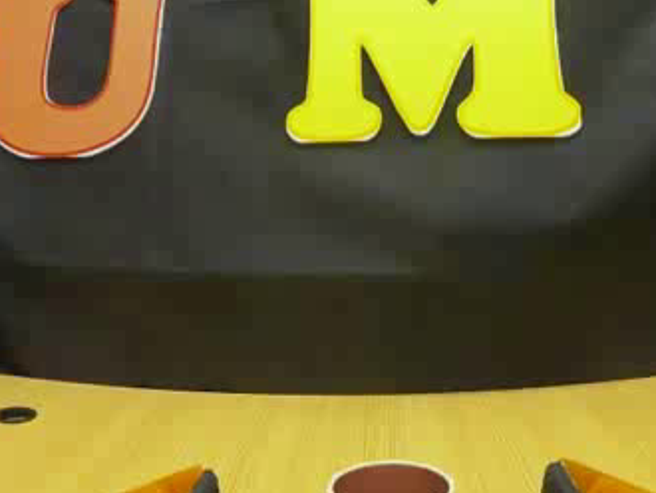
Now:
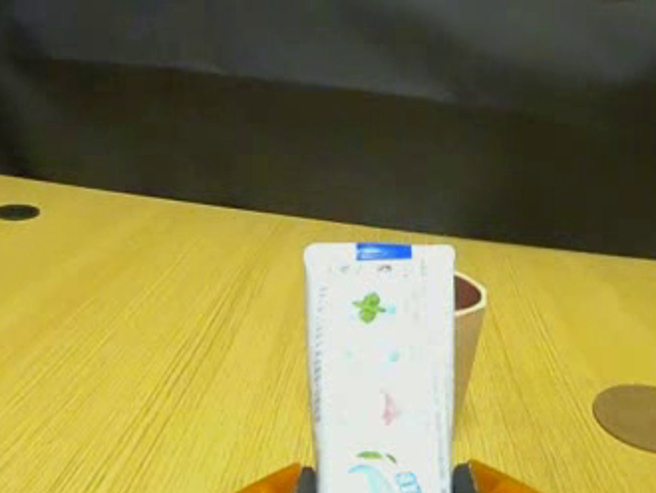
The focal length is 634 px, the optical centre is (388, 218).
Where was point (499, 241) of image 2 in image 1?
[481, 391]
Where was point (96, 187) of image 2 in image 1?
[88, 383]
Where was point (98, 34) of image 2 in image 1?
[64, 232]
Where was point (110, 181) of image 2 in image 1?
[98, 373]
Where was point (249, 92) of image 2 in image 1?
[218, 279]
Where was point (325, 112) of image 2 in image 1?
[293, 291]
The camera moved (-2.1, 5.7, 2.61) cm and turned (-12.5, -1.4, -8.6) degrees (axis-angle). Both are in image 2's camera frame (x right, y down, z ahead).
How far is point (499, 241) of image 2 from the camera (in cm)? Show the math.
Match in image 1: (481, 391)
Lens distortion: too large to triangulate
Depth ≈ 73.3 cm
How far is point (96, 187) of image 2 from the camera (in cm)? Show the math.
Match in image 1: (88, 383)
Lens distortion: too large to triangulate
Depth ≈ 73.1 cm
